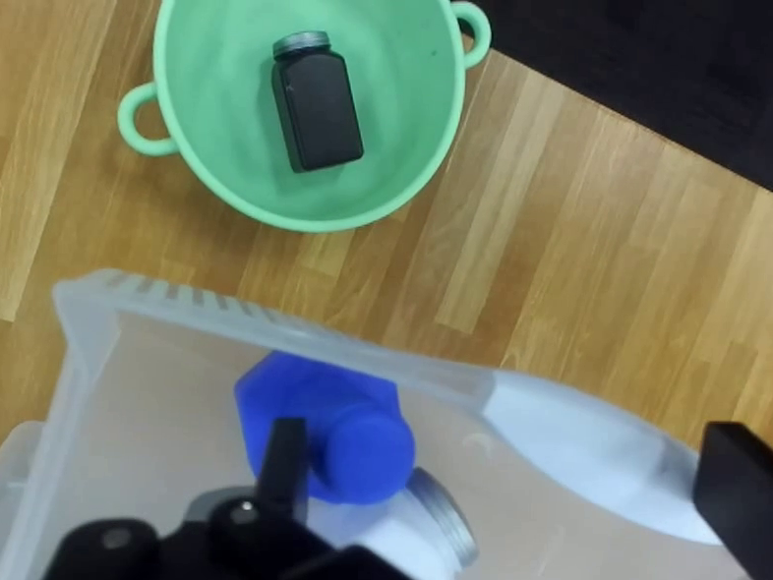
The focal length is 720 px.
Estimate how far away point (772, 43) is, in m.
1.38
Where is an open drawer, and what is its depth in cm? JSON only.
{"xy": [165, 419], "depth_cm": 20.1}
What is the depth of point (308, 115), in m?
0.38
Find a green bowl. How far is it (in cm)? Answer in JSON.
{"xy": [214, 107], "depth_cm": 39.9}
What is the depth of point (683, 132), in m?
1.36
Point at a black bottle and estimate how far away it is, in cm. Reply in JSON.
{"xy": [319, 107], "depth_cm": 37.7}
